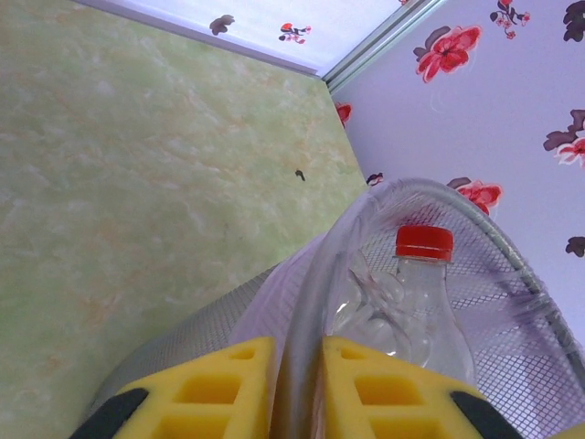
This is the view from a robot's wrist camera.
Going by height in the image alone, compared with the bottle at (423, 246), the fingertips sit lower.
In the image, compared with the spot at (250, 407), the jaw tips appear higher.
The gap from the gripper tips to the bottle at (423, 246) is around 8.2 cm.
